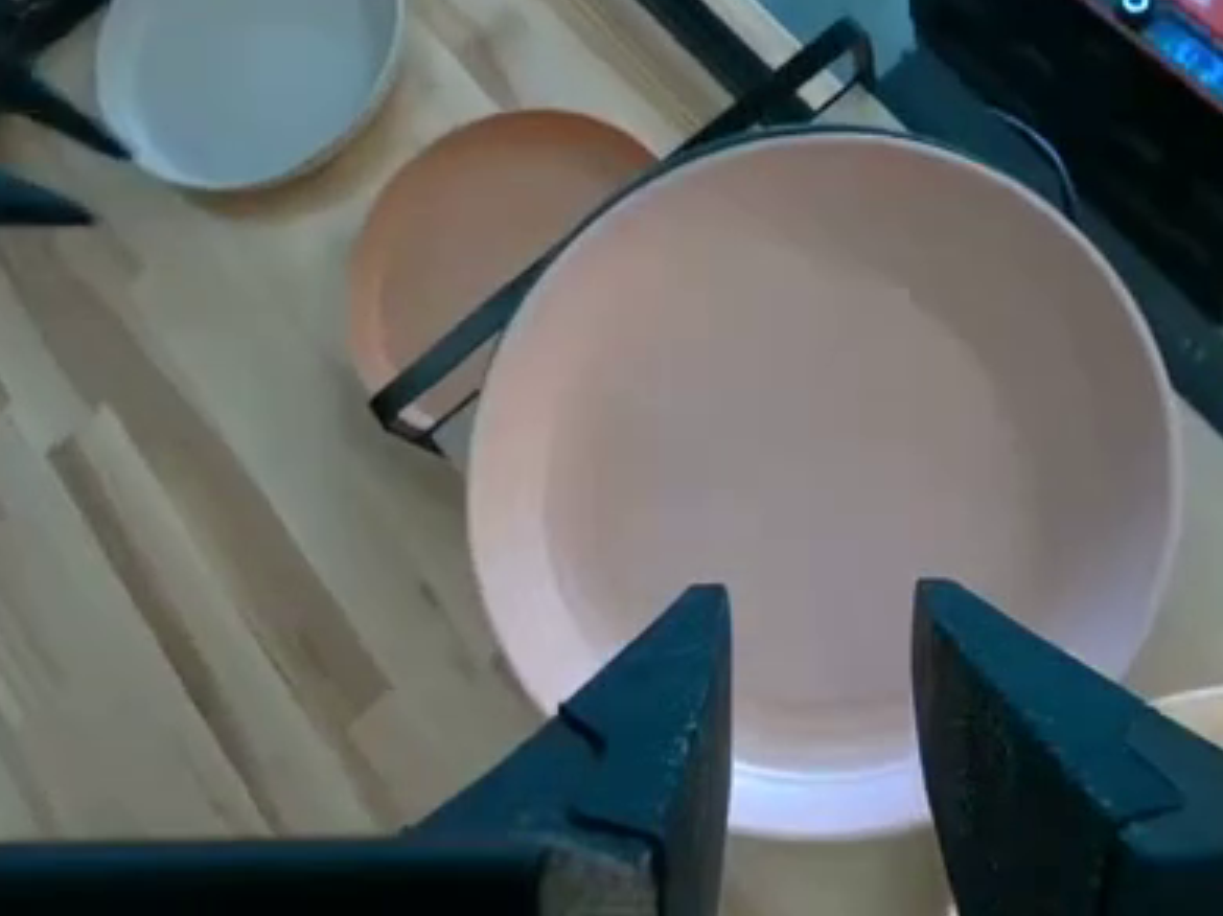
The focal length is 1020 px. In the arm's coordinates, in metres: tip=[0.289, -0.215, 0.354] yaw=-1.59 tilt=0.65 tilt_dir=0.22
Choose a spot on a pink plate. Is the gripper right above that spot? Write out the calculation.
Pink plate: pixel (820, 468)
Going straight down, the gripper lands at: (894, 706)
Gap right in the picture ≈ -0.015 m
Gap up in the picture ≈ 0.064 m
Picture right, in the arm's axes = (cos(yaw), sin(yaw)) = (cos(-1.59), sin(-1.59)) = (-0.019, -1.000)
Picture up, in the arm's axes = (-sin(yaw), cos(yaw)) = (1.000, -0.019)
Move = gap right · picture right + gap up · picture up = -0.015 · (-0.019, -1.000) + 0.064 · (1.000, -0.019) = (0.064, 0.014) m
Goal = tip + move = (0.289, -0.215) + (0.064, 0.014) = (0.353, -0.201) m
Distance to move = √(0.064² + 0.014²) = 0.066 m
Lined up (within 0.02 m)? 0.066 ≥ 0.02, so no
